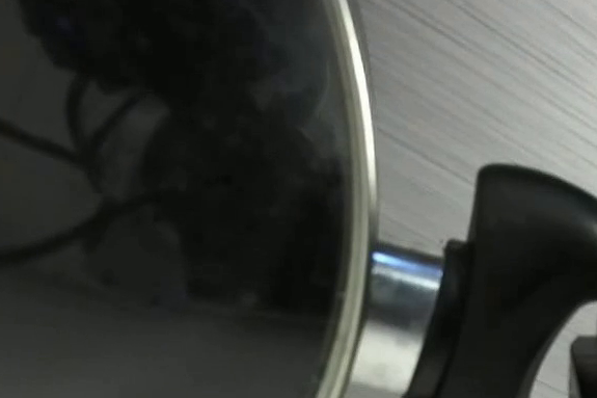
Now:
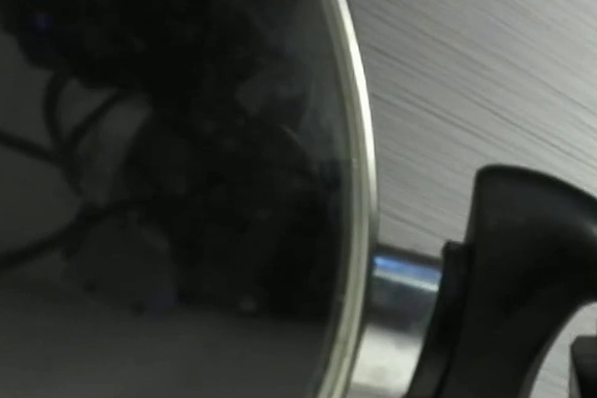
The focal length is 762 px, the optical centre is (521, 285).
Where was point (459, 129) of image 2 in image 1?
[448, 39]
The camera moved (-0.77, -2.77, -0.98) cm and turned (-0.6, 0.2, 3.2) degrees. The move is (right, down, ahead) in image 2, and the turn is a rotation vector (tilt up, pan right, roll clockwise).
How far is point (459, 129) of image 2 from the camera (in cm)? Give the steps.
Match in image 1: (448, 39)
Lens distortion: small
With the camera's turn undone = (448, 39) rotated by (0.6, -0.2, -3.2) degrees = (431, 35)
Shift in y = 35 - 129 = -94 px
Pixels from centre = 35 - 285 = -250 px
Depth = (focal length * move down - pixels from centre * move ahead) / shift = (762 * (-2.77) - (-250) * (-0.98)) / (-94) = (-2110.74 - 245) / (-94) = -2355.74 / (-94) = 25.1 cm
